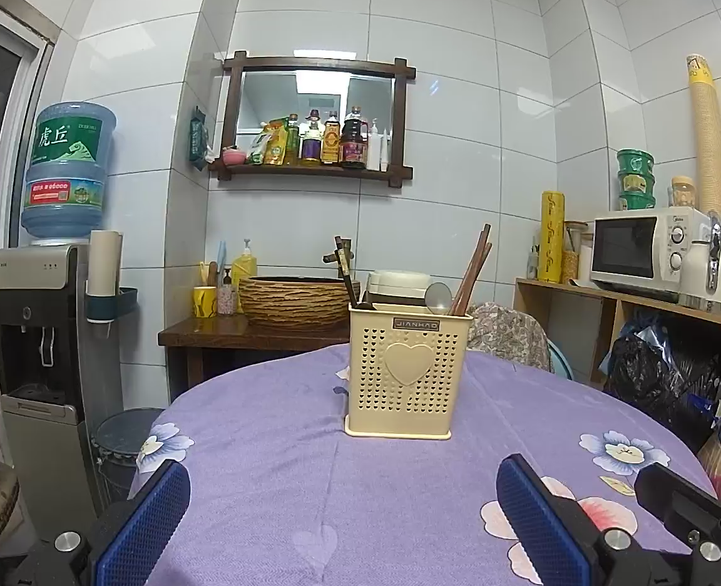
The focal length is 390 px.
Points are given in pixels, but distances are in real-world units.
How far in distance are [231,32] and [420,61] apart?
32.17 inches

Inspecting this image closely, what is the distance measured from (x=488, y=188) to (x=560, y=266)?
434mm

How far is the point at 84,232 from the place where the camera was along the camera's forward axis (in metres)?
0.853

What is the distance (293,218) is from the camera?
143.8 cm

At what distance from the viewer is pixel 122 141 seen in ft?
3.147

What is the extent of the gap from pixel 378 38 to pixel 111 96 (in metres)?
1.083

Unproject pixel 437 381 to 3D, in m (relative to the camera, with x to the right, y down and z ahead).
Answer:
(0.090, 0.101, 0.431)

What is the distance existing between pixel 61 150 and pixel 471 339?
1.245 metres

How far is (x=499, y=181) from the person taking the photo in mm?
1510

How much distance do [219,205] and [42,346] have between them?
2.806 ft

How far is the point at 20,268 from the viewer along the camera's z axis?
68.8 centimetres

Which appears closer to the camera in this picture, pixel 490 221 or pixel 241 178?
pixel 241 178

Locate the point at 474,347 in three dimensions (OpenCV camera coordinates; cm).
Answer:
(32.4, 14.8, 104.6)

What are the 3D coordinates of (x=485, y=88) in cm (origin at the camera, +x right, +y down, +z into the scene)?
(55.0, -92.0, 146.6)

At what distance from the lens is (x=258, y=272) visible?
1.437 meters

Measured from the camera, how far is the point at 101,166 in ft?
2.795

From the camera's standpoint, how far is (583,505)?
0.947ft

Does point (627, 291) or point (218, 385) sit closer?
point (218, 385)

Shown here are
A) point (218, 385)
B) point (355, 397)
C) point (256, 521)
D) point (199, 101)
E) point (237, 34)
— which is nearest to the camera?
point (256, 521)

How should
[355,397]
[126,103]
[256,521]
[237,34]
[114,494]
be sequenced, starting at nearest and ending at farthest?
[256,521] < [355,397] < [114,494] < [126,103] < [237,34]

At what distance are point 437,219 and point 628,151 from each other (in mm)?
805

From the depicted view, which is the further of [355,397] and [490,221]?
[490,221]

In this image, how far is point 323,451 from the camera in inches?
15.27
